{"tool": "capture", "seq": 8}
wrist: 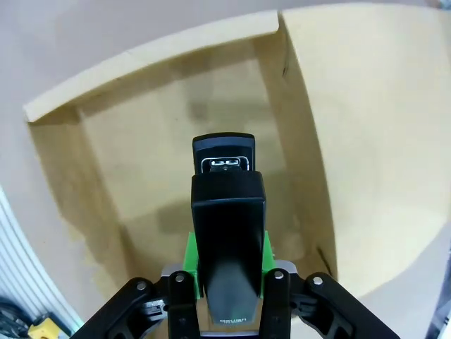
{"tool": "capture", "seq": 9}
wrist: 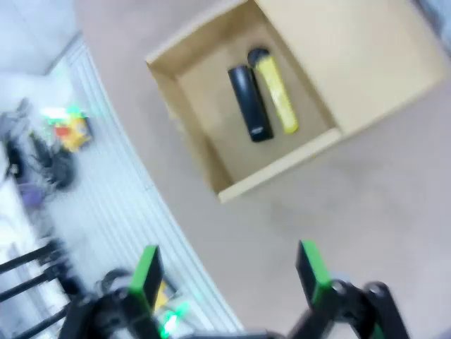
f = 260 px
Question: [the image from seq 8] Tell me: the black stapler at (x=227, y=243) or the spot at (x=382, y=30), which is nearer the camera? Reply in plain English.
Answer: The black stapler at (x=227, y=243) is the nearer one.

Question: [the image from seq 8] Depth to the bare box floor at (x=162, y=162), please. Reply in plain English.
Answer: The bare box floor at (x=162, y=162) sits about 23.3 centimetres away.

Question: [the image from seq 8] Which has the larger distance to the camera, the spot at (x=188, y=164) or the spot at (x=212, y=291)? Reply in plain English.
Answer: The spot at (x=188, y=164) is the farther one.

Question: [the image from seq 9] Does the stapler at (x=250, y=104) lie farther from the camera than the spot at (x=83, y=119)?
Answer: No.

